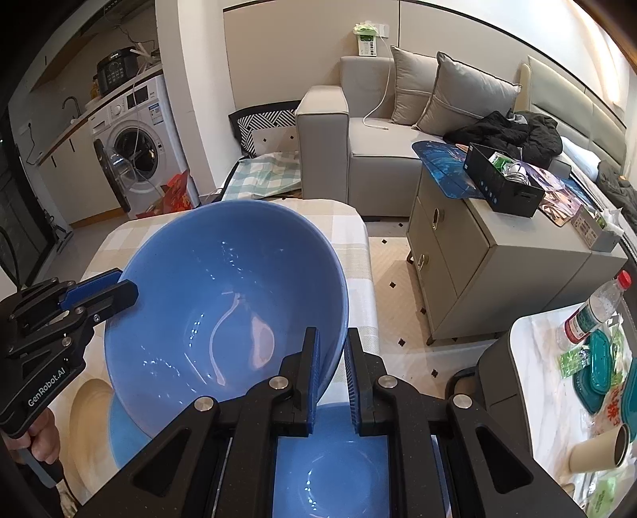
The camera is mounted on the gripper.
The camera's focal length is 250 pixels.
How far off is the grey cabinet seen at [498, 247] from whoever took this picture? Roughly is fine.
Close to 34 cm.
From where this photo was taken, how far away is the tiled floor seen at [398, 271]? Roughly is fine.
Approximately 92 cm.
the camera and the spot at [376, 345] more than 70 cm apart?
No.
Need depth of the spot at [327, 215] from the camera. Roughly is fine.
About 45 cm from the camera.
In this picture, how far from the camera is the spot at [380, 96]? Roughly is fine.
I'd say 108 cm.
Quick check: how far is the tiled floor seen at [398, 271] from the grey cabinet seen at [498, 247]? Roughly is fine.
Around 59 cm.
